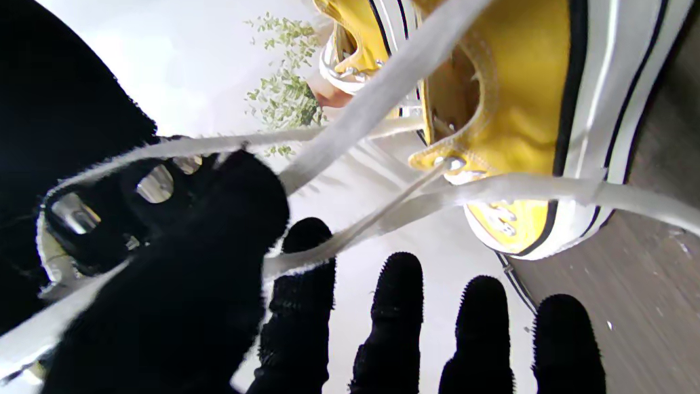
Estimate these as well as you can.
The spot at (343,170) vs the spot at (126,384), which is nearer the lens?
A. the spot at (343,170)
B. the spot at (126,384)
B.
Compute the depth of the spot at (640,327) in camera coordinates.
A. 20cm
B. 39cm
A.
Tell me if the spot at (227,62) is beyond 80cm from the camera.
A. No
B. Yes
A.
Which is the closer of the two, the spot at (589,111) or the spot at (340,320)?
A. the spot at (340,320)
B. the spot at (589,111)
B.
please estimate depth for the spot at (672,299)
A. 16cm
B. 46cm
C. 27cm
A.
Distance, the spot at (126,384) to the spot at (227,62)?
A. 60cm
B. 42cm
A.
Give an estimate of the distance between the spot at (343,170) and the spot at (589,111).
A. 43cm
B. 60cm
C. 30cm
A.
